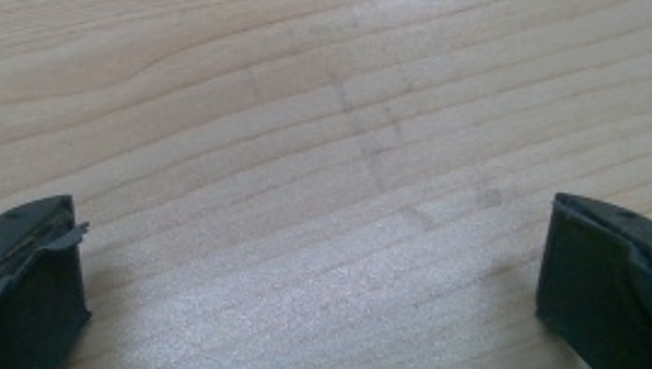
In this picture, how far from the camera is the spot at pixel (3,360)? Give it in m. 0.061 metres
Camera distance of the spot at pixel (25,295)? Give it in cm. 6.6 centimetres
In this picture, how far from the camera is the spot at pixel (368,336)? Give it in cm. 10.0 centimetres
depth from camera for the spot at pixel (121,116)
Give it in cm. 11.6 centimetres
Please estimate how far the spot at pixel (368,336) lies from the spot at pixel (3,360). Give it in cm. 6.3 centimetres
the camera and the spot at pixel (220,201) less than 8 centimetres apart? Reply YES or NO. NO
